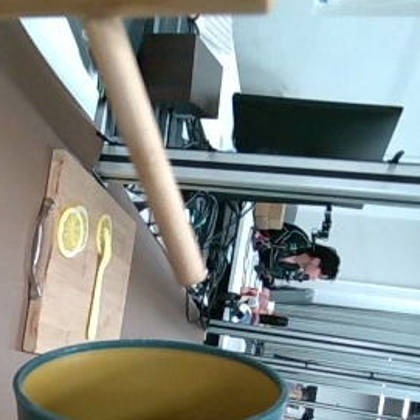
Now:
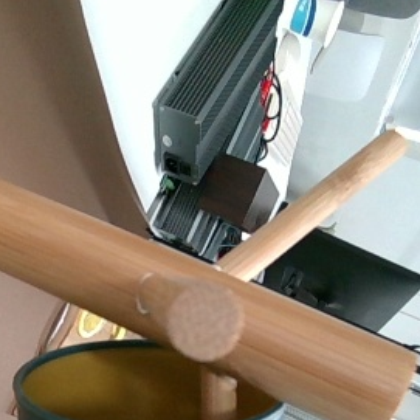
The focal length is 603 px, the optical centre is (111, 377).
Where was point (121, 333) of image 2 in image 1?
[107, 248]
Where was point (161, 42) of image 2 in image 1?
out of view
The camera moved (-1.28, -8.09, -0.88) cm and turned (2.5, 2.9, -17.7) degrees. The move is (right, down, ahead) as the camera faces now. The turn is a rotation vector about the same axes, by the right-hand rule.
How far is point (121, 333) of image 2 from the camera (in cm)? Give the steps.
Same point in image 1: (107, 248)
Lens distortion: small
Corrected for the turn = (107, 248) rotated by (-2.5, -2.9, 17.7) degrees = (112, 275)
Disparity in y = 275 − 333 = -58 px
Pixels from centre = 275 − 377 = -102 px
Depth = (focal length × move down − pixels from centre × move ahead) / disparity = (603 × (-8.09) − (-102) × (-0.88)) / (-58) = (-4878.27 − 89.76) / (-58) = -4968.03 / (-58) = 85.7 cm
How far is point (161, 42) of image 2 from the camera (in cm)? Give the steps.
Same point in image 1: out of view, so can't triangulate
Depth ≈ 63.4 cm
